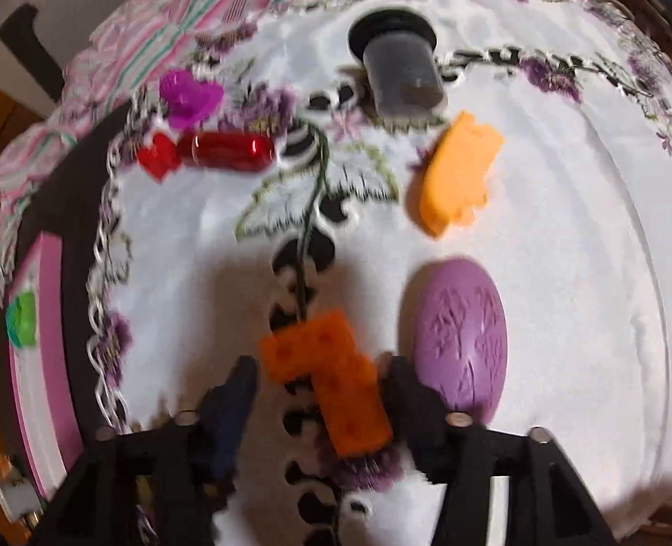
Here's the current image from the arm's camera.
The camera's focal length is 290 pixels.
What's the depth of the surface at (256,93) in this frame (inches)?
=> Approx. 7.3 inches.
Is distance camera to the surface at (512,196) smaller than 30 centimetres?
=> Yep.
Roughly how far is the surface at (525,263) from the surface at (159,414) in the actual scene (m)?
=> Approx. 0.224 metres.
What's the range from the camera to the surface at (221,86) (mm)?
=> Approx. 196 millimetres.
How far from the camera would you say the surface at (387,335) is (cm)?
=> Approx. 12.9 centimetres.
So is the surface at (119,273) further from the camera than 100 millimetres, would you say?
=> Yep.
